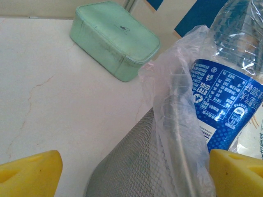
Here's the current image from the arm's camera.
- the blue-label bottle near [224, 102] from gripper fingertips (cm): 7.1
